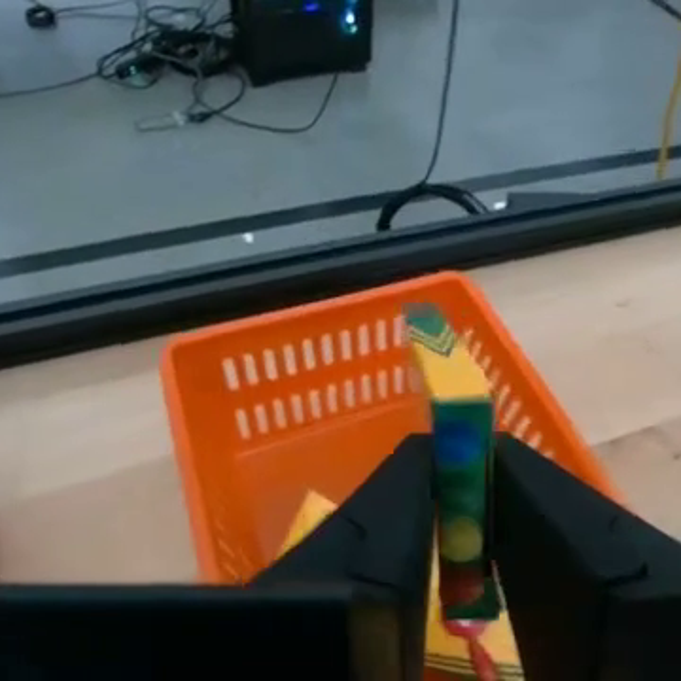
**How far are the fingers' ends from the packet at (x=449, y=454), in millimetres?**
17

